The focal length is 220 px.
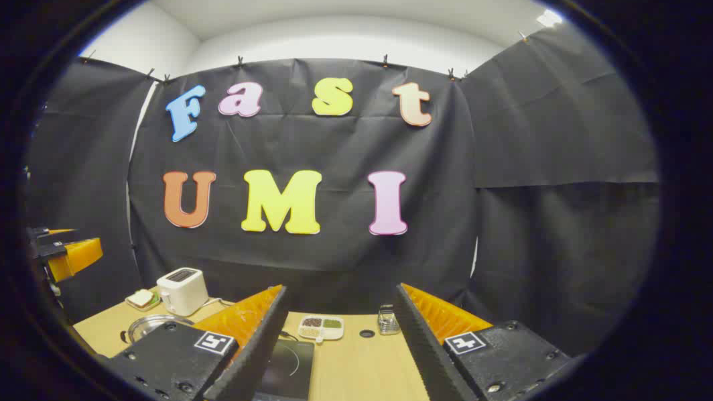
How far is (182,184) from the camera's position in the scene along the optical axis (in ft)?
2.677

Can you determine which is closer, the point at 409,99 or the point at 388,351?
the point at 388,351

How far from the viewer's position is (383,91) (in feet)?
3.154

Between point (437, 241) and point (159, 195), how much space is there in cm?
140.7

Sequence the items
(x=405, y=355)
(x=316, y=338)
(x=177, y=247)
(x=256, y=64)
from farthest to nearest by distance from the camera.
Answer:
1. (x=256, y=64)
2. (x=177, y=247)
3. (x=316, y=338)
4. (x=405, y=355)

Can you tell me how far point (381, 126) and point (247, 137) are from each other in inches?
24.54

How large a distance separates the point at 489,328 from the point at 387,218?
819mm

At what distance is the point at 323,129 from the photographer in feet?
3.057

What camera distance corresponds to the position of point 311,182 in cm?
90.7

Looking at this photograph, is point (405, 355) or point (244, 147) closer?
point (405, 355)

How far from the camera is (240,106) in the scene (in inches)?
34.79

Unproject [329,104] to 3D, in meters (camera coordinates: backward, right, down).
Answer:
(-0.948, -0.122, -0.525)

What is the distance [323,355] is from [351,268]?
1.468 feet

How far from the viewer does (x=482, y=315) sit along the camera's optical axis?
0.682 meters

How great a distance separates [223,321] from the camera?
7.9 cm

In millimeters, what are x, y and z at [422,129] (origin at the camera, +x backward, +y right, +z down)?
(-917, 309, -372)

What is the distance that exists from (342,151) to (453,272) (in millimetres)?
783

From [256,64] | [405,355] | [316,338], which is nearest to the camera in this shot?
[405,355]

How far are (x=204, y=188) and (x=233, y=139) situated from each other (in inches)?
11.90

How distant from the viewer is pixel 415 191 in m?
0.878

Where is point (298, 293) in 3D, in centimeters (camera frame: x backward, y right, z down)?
(-85.9, -25.2, 47.1)

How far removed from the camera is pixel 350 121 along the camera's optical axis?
94.0 cm

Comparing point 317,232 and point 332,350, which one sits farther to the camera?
point 317,232
